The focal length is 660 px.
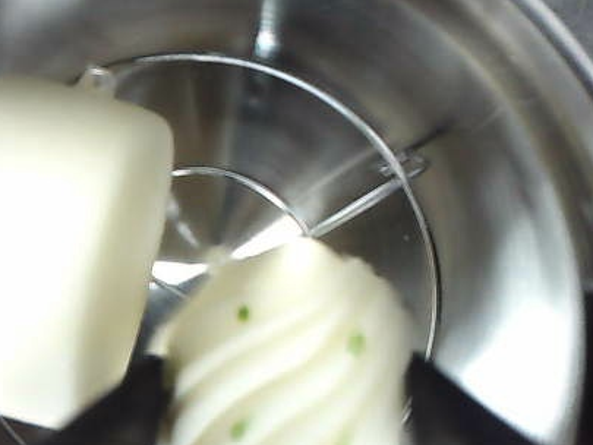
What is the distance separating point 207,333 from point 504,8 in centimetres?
11.7

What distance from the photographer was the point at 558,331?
0.600ft

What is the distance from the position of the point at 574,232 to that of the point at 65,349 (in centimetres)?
13.6

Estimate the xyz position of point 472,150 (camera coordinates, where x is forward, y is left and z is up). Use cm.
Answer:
(18.9, -5.0, 2.1)

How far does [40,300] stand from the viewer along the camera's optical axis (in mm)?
104

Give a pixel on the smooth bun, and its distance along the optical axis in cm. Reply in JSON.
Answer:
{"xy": [22, 249], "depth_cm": 10.3}

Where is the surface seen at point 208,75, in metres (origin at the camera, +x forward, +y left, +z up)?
(0.199, 0.027, 0.045)

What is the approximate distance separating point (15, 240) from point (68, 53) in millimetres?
87

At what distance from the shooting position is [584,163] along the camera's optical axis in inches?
6.96

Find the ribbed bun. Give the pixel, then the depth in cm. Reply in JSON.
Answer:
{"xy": [287, 416], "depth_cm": 11.1}

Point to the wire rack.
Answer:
[390,205]

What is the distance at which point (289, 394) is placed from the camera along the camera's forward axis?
111mm

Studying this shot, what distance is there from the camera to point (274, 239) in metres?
0.212

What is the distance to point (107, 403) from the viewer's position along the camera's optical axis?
0.100 m

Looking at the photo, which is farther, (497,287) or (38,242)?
(497,287)

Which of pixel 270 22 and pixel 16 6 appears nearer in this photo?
pixel 16 6

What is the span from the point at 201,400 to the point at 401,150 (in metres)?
0.116

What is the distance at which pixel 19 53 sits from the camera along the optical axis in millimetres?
167

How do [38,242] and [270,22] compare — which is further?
[270,22]

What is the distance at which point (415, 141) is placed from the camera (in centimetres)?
19.9
